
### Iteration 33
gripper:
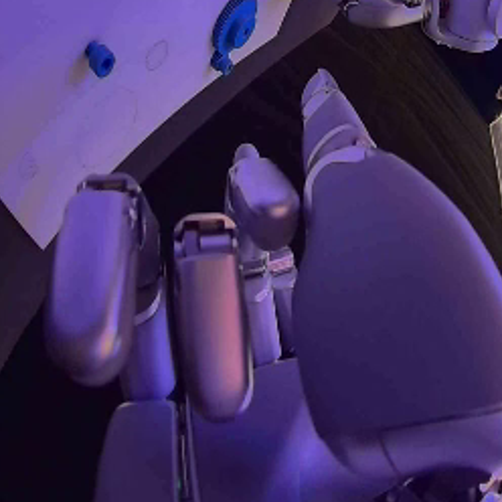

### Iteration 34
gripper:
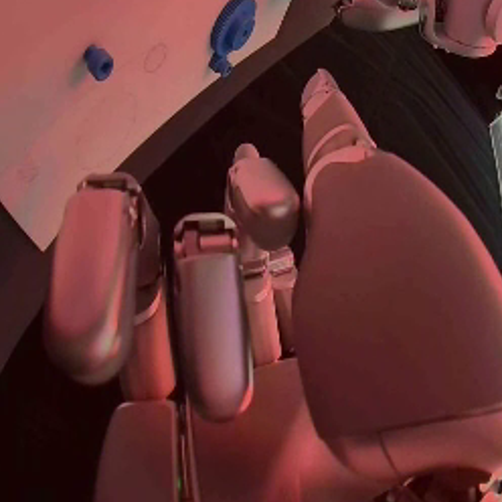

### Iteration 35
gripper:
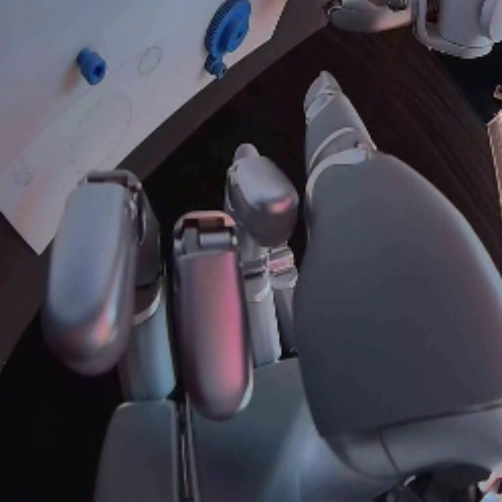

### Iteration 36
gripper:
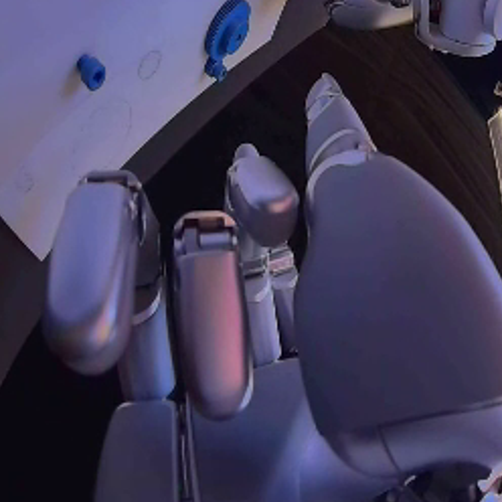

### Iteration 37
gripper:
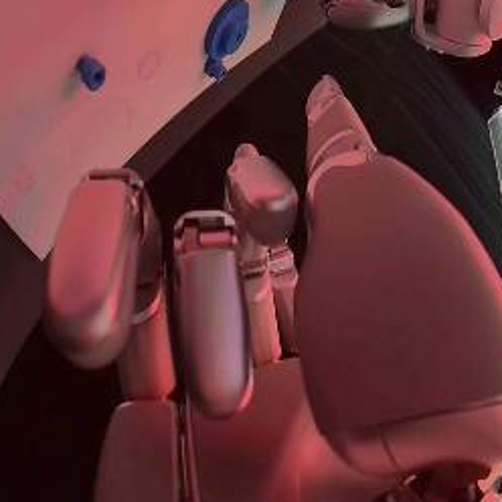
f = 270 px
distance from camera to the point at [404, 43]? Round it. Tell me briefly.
It's roughly 165 centimetres from the lens.
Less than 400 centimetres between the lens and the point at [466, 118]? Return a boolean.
True
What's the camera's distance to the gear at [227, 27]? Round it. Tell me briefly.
24 centimetres, roughly.
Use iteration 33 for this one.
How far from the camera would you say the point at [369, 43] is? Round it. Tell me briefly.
I'd say 141 centimetres.
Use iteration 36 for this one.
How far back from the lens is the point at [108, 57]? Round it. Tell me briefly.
The camera is 15 centimetres from the point at [108, 57].
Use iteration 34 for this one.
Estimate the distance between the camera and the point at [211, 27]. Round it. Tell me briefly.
Roughly 23 centimetres.
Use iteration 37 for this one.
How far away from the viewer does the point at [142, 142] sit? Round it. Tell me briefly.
27 centimetres, roughly.
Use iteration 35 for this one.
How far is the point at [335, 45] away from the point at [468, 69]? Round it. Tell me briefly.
Approximately 180 centimetres.
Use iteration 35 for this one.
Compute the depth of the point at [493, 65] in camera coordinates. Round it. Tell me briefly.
It's roughly 167 centimetres from the lens.
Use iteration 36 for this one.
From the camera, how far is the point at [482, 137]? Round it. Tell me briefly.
Roughly 178 centimetres from the viewpoint.
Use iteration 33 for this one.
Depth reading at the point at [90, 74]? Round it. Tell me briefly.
15 centimetres, roughly.
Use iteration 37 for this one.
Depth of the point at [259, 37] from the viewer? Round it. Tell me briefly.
Maybe 35 centimetres.
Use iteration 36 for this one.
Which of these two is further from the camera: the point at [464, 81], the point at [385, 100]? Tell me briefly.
The point at [464, 81] is more distant.
